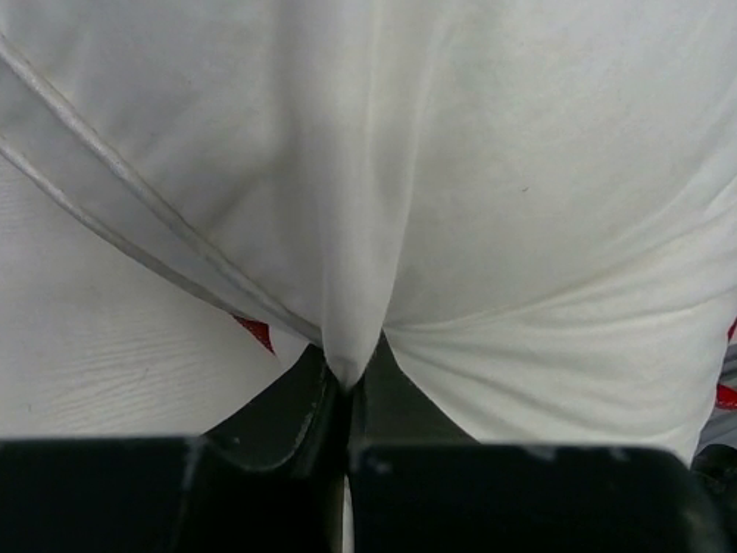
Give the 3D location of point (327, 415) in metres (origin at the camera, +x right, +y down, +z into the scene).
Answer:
(-0.006, 0.021, 0.088)

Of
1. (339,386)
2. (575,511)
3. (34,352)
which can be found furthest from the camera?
(34,352)

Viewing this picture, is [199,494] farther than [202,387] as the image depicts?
No

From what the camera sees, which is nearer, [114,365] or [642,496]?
[642,496]

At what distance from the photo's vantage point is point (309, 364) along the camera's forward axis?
11.0 cm

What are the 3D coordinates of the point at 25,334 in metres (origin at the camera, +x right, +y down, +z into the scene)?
(-0.199, 0.034, 0.337)

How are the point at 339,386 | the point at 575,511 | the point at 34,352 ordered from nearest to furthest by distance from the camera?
the point at 575,511 < the point at 339,386 < the point at 34,352

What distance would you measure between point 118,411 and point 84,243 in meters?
0.107

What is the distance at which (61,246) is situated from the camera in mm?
341

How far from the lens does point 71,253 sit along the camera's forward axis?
0.344m

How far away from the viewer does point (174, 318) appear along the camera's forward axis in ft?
1.231

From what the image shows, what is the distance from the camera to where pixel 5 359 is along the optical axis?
33.3 centimetres

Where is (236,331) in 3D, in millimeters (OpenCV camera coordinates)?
(-90, 37, 396)

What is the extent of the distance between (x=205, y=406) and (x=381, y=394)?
0.324 m

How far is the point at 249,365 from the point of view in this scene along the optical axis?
15.82 inches

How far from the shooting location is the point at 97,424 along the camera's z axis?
1.181ft

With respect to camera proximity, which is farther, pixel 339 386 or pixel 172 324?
pixel 172 324

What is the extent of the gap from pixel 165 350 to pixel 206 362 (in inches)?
1.10

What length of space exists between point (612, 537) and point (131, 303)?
0.369 metres

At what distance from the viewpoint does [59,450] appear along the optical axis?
0.034 m

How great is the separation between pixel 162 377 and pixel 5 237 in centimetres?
12.3

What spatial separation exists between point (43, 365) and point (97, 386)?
0.033 m

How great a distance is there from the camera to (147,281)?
36.5 centimetres
